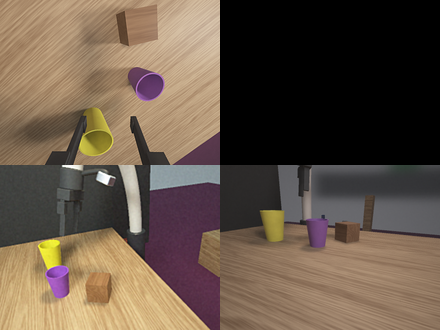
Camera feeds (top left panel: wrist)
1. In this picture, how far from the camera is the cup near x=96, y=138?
31.8 centimetres
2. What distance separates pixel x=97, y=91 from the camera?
33.2 centimetres
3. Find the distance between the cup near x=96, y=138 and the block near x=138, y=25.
27.2 centimetres
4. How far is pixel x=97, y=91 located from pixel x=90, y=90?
1.8 centimetres
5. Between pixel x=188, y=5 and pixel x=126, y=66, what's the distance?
20.0 centimetres
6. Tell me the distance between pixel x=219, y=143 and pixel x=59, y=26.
254.1 centimetres
